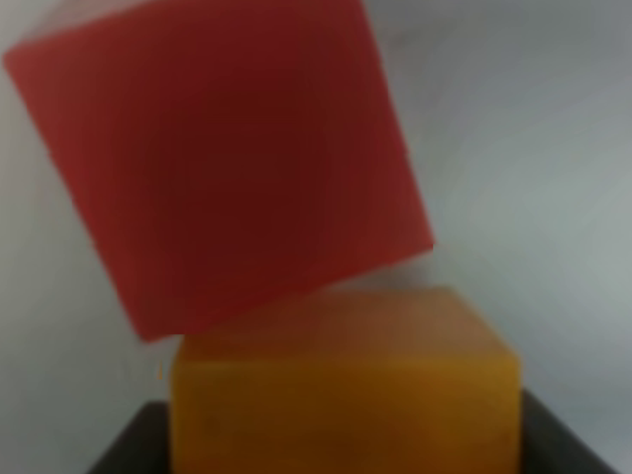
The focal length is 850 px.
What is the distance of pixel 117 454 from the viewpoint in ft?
0.347

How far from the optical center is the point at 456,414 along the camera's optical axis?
0.340 ft

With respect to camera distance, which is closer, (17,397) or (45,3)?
(45,3)

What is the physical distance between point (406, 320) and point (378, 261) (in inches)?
0.76

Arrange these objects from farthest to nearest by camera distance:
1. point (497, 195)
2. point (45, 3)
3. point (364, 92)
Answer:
point (497, 195)
point (45, 3)
point (364, 92)

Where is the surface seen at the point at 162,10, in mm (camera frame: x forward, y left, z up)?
(93, 17, 25)

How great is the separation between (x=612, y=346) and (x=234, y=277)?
92mm

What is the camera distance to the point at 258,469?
10.4cm

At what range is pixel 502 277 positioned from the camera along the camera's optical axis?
15.9 cm

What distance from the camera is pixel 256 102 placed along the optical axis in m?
0.099

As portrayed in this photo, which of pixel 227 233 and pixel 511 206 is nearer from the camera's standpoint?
pixel 227 233

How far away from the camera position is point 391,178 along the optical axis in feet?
0.344

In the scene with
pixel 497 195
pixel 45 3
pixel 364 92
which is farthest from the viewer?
pixel 497 195

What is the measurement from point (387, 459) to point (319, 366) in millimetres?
14

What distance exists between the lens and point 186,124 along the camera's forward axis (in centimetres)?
9.9

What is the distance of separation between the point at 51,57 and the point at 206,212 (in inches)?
1.00

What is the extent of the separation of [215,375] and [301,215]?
0.073 feet

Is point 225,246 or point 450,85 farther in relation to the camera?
point 450,85

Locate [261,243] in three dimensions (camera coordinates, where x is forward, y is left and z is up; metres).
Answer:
(0.107, 0.007, -0.001)

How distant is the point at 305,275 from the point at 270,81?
0.026 meters

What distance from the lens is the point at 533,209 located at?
6.05 inches

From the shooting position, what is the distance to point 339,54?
9.7 centimetres

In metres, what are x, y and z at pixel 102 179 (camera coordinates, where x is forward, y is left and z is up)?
(0.101, 0.026, 0.007)
